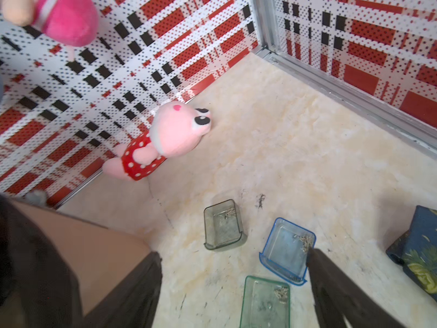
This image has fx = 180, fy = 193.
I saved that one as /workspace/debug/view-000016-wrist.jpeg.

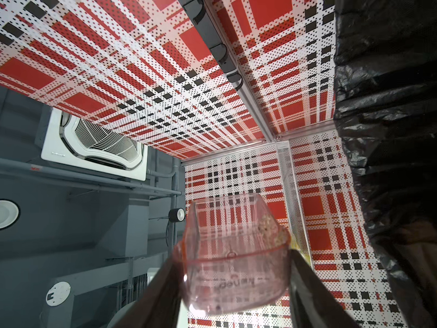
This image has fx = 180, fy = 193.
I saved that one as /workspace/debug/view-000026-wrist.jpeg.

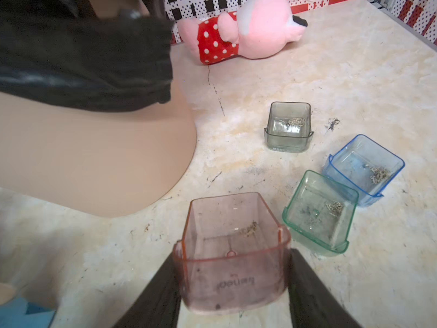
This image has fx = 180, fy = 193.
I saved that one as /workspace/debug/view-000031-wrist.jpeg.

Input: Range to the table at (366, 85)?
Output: 10.2 in
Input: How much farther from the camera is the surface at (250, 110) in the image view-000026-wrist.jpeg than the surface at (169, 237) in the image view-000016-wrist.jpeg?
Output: 9.2 in
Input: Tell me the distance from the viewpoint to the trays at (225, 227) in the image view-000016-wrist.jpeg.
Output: 11.1 in
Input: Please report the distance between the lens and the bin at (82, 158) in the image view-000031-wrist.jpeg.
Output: 6.0 in
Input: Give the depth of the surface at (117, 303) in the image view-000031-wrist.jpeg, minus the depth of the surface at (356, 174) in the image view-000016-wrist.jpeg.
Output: -1.9 in
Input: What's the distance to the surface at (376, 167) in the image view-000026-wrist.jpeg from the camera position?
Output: 6.9 in
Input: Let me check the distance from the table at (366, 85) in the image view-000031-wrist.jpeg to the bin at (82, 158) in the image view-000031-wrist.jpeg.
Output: 14.3 in
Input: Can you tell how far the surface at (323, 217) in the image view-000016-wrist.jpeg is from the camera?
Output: 9.3 in
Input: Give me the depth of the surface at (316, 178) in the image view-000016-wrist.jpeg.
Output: 10.3 in
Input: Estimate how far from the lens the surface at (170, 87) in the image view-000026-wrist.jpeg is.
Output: 19.3 in
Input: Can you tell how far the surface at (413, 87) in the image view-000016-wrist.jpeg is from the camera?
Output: 10.1 in
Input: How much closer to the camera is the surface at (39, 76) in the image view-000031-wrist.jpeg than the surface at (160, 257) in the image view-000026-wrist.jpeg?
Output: 108.4 in
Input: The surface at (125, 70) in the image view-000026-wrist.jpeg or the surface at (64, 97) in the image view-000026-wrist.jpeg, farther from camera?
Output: The surface at (64, 97) in the image view-000026-wrist.jpeg
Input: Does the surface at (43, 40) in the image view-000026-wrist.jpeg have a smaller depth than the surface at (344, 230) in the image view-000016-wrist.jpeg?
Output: Nope
